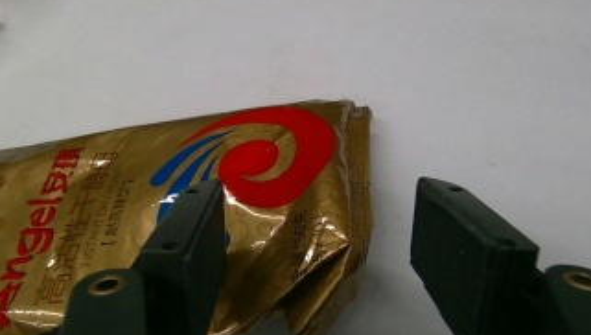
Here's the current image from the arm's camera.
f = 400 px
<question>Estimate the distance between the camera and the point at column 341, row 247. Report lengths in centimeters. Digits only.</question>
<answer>9.8</answer>
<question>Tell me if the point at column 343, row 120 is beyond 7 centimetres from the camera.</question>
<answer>yes</answer>
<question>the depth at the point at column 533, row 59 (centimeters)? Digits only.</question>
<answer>16.8</answer>
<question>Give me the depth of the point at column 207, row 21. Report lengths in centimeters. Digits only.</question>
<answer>22.9</answer>
